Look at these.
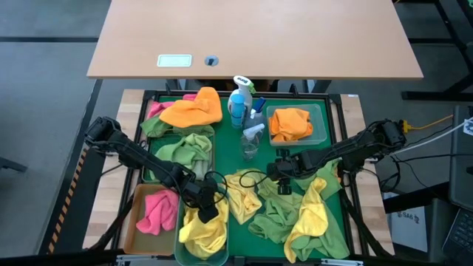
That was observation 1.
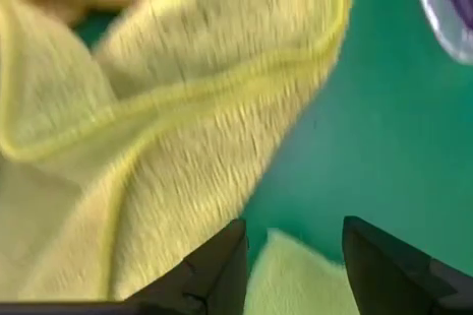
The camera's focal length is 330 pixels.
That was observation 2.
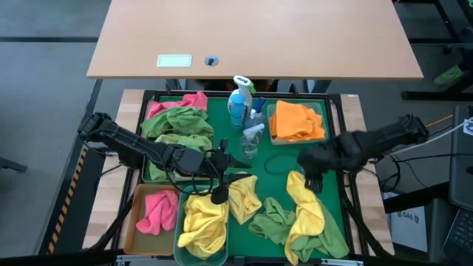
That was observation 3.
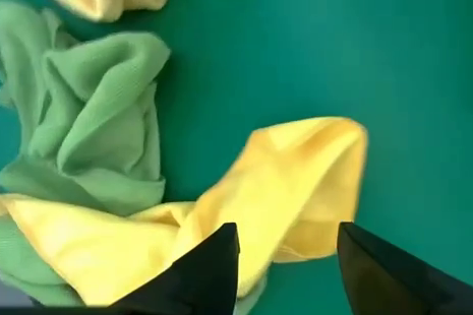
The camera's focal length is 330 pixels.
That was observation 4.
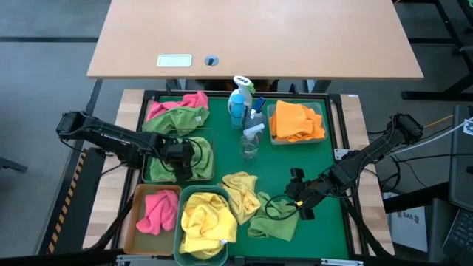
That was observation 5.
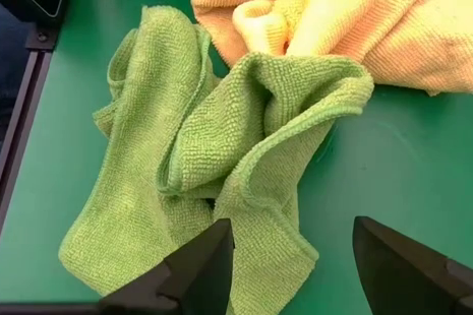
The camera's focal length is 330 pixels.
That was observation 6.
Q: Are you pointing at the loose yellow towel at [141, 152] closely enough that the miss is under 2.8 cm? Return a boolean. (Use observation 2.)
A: false
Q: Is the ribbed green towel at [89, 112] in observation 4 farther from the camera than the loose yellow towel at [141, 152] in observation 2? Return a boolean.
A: true
